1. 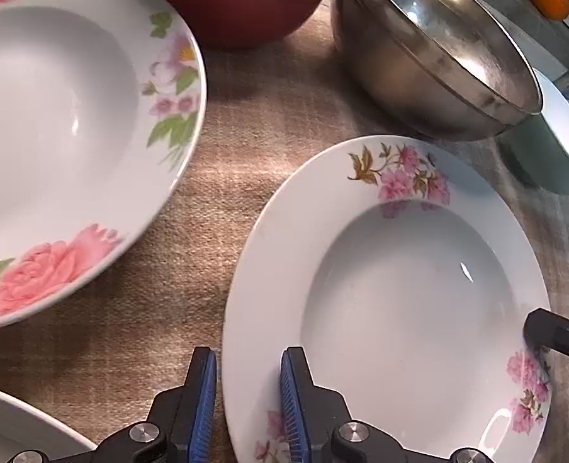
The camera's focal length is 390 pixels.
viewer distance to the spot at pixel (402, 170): 7.1 inches
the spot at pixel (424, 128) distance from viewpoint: 8.1 inches
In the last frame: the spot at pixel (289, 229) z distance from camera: 5.6 inches
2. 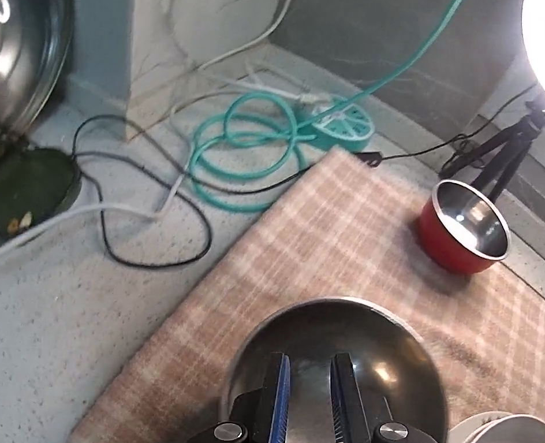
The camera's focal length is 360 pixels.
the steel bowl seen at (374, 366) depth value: 8.8 inches
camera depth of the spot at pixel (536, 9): 9.8 inches
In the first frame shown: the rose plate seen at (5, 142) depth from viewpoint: 5.1 inches
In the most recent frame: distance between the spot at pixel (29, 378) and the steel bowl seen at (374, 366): 11.1 inches
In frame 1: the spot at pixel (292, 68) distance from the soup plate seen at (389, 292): 5.2 inches
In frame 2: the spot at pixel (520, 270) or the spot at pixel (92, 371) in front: the spot at pixel (92, 371)
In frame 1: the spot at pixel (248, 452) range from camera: 4.3 inches
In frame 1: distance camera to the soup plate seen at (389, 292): 6.9 inches
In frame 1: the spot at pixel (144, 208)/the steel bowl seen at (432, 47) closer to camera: the spot at pixel (144, 208)
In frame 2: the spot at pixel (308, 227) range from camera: 13.7 inches
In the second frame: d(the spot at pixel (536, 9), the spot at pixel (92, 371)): 21.5 inches
